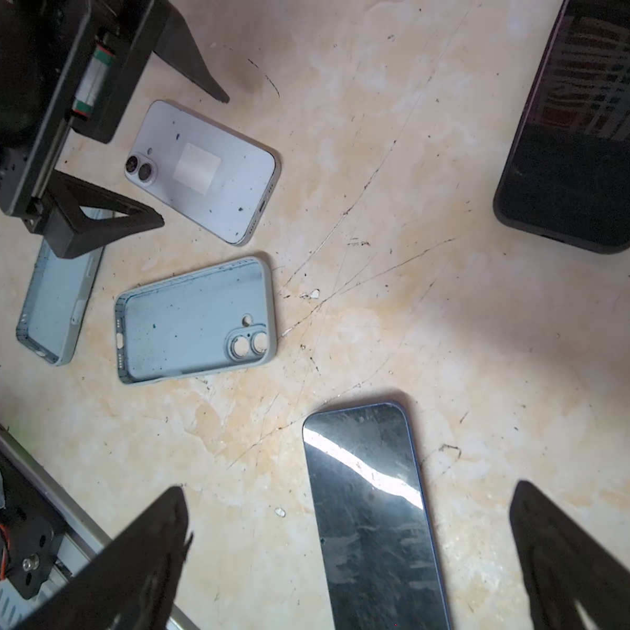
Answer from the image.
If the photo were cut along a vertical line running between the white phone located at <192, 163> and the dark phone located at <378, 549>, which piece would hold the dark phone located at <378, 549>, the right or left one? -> Right
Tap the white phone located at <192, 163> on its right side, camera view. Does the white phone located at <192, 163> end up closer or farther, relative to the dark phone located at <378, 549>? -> Farther
